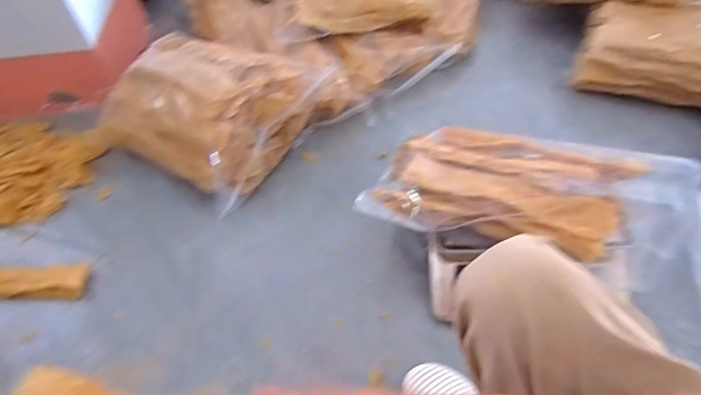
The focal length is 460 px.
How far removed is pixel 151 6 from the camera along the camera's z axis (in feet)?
4.90

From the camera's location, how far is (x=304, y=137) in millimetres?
1076

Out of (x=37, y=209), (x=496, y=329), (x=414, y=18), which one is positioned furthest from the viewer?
(x=414, y=18)

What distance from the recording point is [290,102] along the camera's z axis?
1.01m

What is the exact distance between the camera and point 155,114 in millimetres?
957

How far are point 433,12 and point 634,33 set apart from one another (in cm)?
45.5

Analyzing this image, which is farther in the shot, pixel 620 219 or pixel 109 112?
pixel 109 112

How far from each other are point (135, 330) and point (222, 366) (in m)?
0.17

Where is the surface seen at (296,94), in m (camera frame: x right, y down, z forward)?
(-0.123, -0.229, 1.018)

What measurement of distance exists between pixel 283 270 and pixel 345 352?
0.20 m

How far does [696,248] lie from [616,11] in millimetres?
572

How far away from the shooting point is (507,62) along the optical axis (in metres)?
1.37

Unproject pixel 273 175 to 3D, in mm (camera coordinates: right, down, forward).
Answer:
(-174, -48, 1016)

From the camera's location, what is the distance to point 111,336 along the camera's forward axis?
2.552ft

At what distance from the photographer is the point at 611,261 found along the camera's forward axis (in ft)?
2.64

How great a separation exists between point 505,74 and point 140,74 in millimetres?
999

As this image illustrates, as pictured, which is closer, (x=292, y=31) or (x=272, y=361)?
(x=272, y=361)

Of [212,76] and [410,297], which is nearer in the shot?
[410,297]

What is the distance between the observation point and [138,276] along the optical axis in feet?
2.93

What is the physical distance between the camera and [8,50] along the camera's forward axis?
3.535 ft

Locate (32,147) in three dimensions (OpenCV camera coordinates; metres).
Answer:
(-0.736, -0.114, 1.024)

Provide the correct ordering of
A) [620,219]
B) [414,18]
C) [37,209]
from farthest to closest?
1. [414,18]
2. [37,209]
3. [620,219]

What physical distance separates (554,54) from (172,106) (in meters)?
1.03
